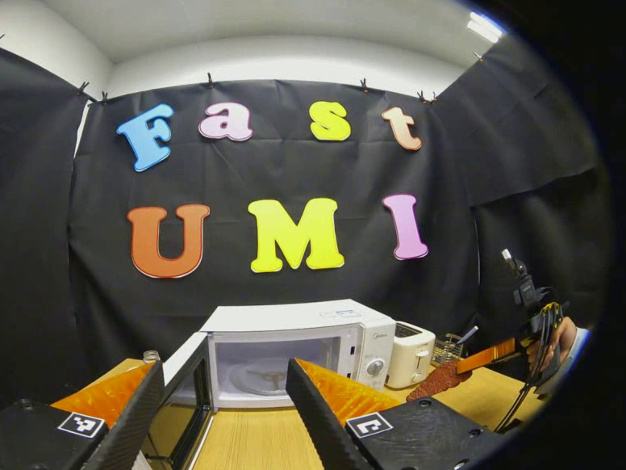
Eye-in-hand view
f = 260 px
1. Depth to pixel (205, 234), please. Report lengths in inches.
Roughly 33.3 in
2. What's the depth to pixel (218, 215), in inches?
Roughly 34.5 in
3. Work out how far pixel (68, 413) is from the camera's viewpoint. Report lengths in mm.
Roughly 36 mm
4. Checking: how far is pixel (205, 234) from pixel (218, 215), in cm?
Roughly 9.4 cm
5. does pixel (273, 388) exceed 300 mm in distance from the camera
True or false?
True
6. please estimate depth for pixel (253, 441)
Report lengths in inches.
Roughly 12.8 in
